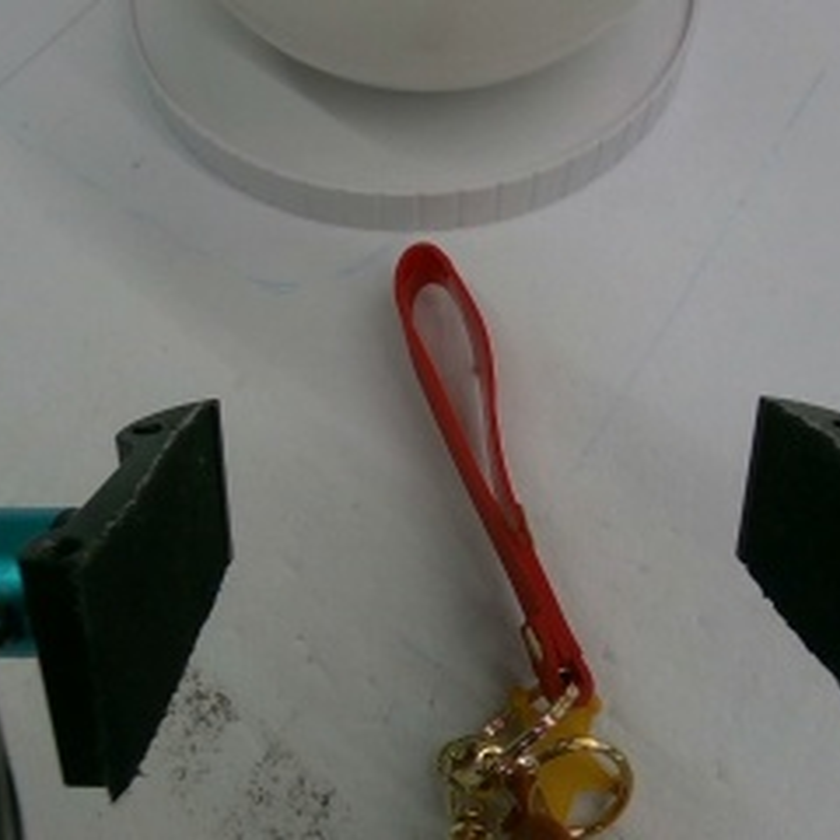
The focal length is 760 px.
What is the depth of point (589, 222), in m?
0.203
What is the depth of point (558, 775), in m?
0.147
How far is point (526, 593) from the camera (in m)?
0.155
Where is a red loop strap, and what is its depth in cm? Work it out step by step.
Position in the image: (425, 271)
Edge pixels: (416, 246), (565, 690)
Size in the image = sqrt((565 - 416)^2 + (690 - 246)^2) = 468 px
True size ≈ 10.8 cm
Depth = focal length * true size / size in the image = 760 * 10.8 / 468 = 17.5 cm
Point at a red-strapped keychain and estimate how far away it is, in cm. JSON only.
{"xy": [537, 778], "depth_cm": 14.6}
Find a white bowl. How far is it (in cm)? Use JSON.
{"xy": [407, 43], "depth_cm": 16.3}
